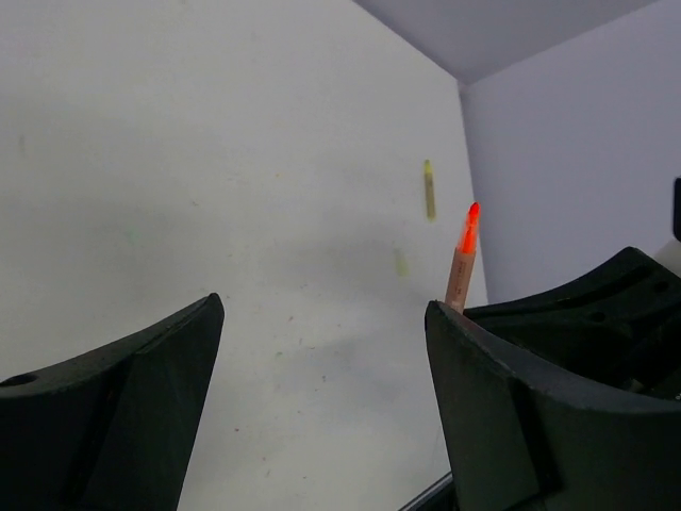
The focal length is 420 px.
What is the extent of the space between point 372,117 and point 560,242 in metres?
0.44

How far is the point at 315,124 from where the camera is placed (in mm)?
499

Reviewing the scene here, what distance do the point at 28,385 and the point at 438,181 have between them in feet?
2.31

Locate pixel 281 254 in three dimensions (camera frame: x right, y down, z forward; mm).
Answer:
(-59, -3, 431)

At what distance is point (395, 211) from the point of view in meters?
0.60

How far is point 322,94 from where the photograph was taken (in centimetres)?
51.8

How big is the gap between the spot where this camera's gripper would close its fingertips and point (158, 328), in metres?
0.06

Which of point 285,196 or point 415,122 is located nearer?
point 285,196

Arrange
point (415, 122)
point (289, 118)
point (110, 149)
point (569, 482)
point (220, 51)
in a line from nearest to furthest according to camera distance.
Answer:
point (569, 482) < point (110, 149) < point (220, 51) < point (289, 118) < point (415, 122)

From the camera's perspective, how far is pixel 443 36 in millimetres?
734

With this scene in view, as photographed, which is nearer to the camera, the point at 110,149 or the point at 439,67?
the point at 110,149

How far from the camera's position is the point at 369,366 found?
510mm

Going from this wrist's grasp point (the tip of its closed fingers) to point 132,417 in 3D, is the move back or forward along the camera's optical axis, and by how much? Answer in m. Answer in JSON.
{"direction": "back", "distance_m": 0.061}

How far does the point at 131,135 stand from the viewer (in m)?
0.33

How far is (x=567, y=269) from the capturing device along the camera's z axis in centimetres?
76.8

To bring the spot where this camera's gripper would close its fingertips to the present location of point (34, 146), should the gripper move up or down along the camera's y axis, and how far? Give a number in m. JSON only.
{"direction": "up", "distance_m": 0.094}

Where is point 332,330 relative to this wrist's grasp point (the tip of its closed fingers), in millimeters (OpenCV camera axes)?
(-1, 64, 322)

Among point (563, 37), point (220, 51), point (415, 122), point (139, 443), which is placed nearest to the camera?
point (139, 443)

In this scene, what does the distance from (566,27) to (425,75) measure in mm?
267

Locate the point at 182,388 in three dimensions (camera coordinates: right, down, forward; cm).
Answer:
(-4.3, 3.6, 11.4)

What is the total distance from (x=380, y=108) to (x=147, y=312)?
0.45 m

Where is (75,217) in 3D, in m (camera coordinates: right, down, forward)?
(-0.187, -0.029, 0.292)

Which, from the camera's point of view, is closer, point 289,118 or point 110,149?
point 110,149

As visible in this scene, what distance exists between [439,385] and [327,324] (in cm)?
34.2

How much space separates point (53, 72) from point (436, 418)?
23.38 inches

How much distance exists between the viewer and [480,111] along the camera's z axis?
2.906ft

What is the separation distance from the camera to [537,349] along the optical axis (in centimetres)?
22.8
